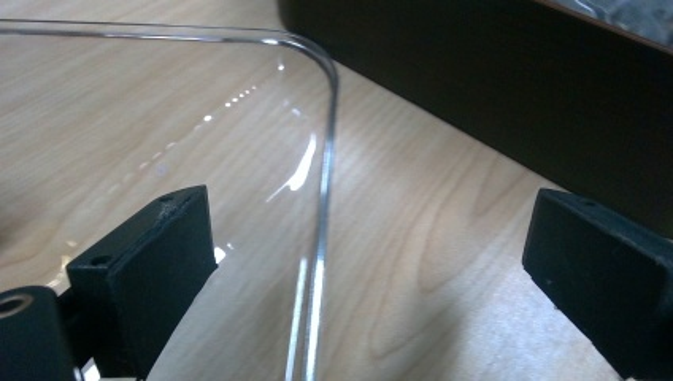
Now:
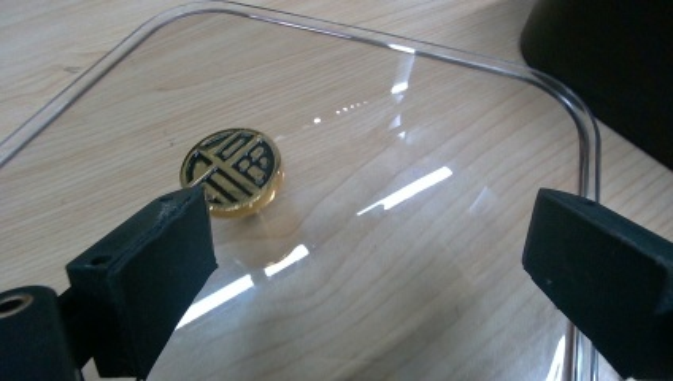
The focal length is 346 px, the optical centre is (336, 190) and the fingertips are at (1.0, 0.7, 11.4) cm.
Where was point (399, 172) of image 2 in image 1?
[152, 160]
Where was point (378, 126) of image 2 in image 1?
[135, 118]
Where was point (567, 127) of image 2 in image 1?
[316, 80]
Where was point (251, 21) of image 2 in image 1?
out of view
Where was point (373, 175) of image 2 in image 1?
[129, 170]
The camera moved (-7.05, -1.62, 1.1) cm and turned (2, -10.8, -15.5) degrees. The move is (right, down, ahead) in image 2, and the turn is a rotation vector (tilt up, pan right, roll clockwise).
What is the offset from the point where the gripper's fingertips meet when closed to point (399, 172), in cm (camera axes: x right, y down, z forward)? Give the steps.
Match in image 1: (152, 160)
Lens distortion: small
With the camera's turn undone = (152, 160) rotated by (-2, 10.8, 15.5) degrees = (240, 138)
Disparity in x = 240 - 399 = -159 px
Pixels from centre = 240 - 336 = -96 px
Depth = (focal length * move right - pixels from centre * move ahead) / disparity = (346 * (-7.05) - (-96) * 1.1) / (-159) = (-2439.3 - (-105.6)) / (-159) = -2333.7 / (-159) = 14.7 cm
Right of the camera = (x - centre x) * depth / focal length = (399 - 336) * 14.7 / 346 = 2.7 cm
Down from the camera = (y - centre y) * depth / focal length = (172 - 190) * 14.7 / 346 = -0.8 cm
Offset = (right, down, depth) - fingertips = (2.7, -0.8, 14.7) - (1.0, 0.7, 11.4) = (1.7, -1.5, 3.3) cm
If I closed now, would that point be between the fingertips? no
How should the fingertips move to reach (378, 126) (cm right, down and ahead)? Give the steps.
Match in image 1: (135, 118)
Lens distortion: small
With the camera's turn undone = (135, 118) rotated by (-2, 10.8, 15.5) degrees = (237, 97)
Disparity in x = 237 - 378 = -141 px
Pixels from centre = 237 - 336 = -99 px
Depth = (focal length * move right - pixels from centre * move ahead) / disparity = (346 * (-7.05) - (-99) * 1.1) / (-141) = (-2439.3 - (-108.9)) / (-141) = -2330.4 / (-141) = 16.5 cm
Right of the camera = (x - centre x) * depth / focal length = (378 - 336) * 16.5 / 346 = 2.0 cm
Down from the camera = (y - centre y) * depth / focal length = (126 - 190) * 16.5 / 346 = -3.1 cm
Offset = (right, down, depth) - fingertips = (2.0, -3.1, 16.5) - (1.0, 0.7, 11.4) = (1.0, -3.8, 5.1) cm
If I closed now, would that point be between the fingertips? no
